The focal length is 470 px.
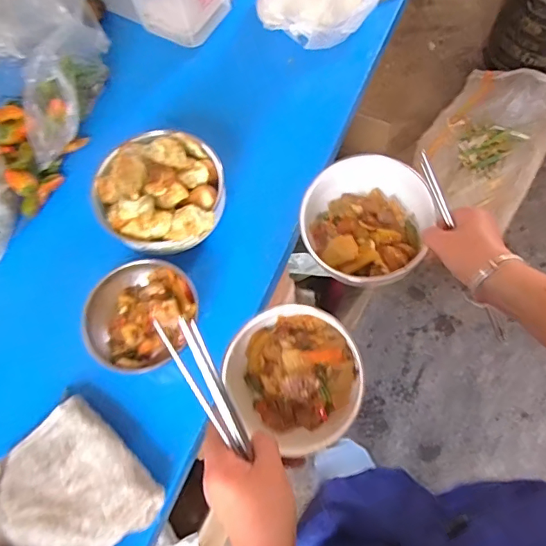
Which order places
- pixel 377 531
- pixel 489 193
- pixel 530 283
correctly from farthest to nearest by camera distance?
pixel 489 193 > pixel 377 531 > pixel 530 283

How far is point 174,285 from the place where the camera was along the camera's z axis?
2.076 feet

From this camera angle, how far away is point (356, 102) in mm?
782

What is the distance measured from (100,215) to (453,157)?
1207 millimetres

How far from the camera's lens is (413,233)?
572 millimetres

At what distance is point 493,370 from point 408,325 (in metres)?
0.265

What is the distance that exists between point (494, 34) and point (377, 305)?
3.312 ft

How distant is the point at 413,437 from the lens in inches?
49.29

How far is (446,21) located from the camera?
1636 mm

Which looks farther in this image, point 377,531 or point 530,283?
point 377,531

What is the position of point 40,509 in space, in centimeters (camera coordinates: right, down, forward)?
(-26.2, 26.8, 57.2)

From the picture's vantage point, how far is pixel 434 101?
1.581 metres

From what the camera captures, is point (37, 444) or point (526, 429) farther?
point (526, 429)

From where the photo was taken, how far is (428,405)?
4.174 ft

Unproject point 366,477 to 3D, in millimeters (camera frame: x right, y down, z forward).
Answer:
(149, 323, 744)

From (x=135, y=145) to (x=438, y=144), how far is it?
108.9 centimetres

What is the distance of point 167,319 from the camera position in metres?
0.604

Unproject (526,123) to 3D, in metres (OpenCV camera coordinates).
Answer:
(0.836, -0.492, 1.462)

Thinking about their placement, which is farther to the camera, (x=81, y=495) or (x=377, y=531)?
(x=81, y=495)

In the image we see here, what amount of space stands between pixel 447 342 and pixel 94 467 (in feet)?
3.376

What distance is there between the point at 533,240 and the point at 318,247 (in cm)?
128.8

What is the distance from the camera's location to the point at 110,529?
558 mm

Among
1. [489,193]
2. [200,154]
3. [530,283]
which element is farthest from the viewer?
[489,193]
